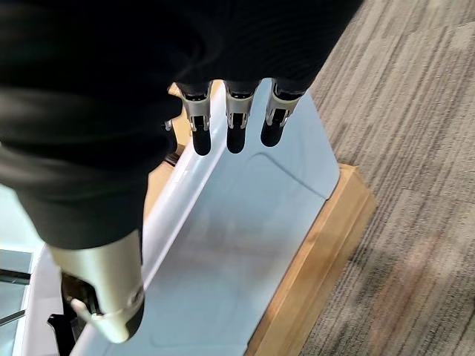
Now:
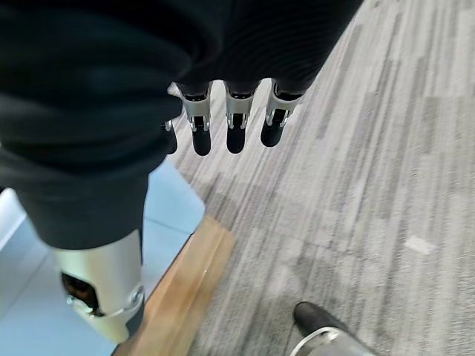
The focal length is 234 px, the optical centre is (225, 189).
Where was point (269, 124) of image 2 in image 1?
on the gripper
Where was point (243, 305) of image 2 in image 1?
[391, 282]
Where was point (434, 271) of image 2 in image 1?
out of view
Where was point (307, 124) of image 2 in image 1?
out of view
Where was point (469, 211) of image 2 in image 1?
out of view
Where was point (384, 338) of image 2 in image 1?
out of view
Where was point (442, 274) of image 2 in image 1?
out of view
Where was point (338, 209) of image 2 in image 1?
out of view
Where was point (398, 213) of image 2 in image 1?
out of view
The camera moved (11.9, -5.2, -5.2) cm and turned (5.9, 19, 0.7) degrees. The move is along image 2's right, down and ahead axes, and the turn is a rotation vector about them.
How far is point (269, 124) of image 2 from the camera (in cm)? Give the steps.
In image 1: it moves with the camera, so can't triangulate
Estimated depth ≈ 16.2 cm
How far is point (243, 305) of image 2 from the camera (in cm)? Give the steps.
In image 1: (391, 282)
Lens distortion: small
With the camera's turn undone = (391, 282) rotated by (-5.9, -19, -0.7) degrees = (299, 293)
Parallax in x = 299 - 243 = 56 px
Pixels from centre = 299 - 225 = 74 px
Depth = (focal length × move right - pixels from centre × move ahead) / parallax = (234 × 11.9 - 74 × (-5.2)) / 56 = (2784.6 - (-384.8)) / 56 = 3169.4 / 56 = 56.6 cm
